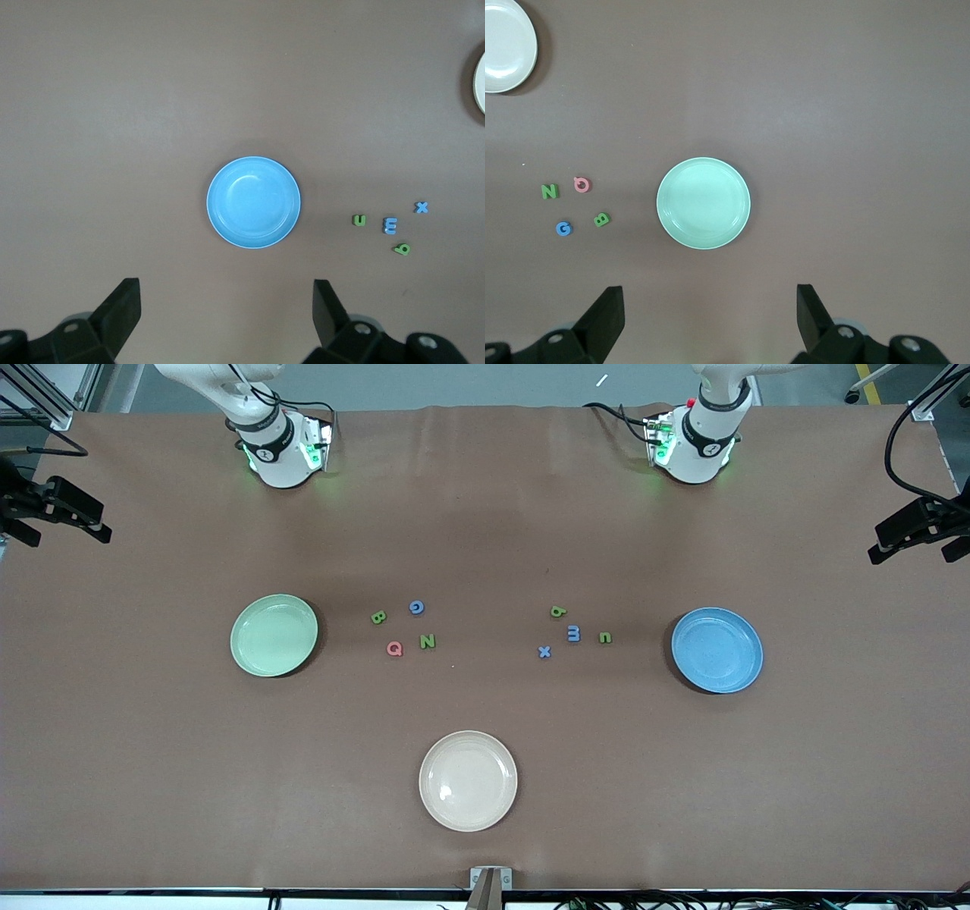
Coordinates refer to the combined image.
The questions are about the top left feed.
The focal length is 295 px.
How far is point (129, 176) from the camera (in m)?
0.644
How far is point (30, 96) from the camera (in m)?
0.622
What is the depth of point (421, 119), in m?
0.631
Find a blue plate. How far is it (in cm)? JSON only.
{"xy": [254, 202], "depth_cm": 64.7}
